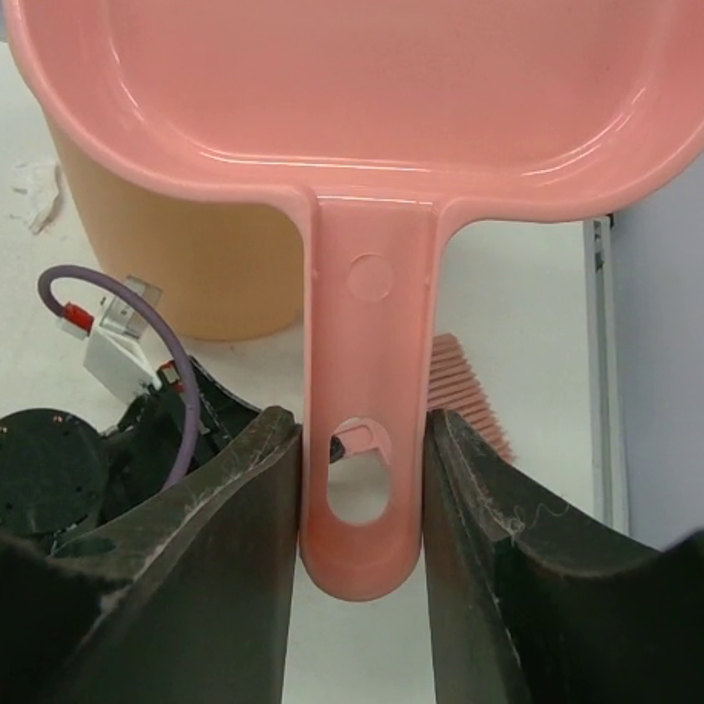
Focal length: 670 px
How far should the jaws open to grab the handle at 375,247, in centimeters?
I'd put it at 2.3 centimeters.

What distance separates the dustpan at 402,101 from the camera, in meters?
0.145 meters from the camera.

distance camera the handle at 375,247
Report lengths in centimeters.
About 12.6 centimeters.

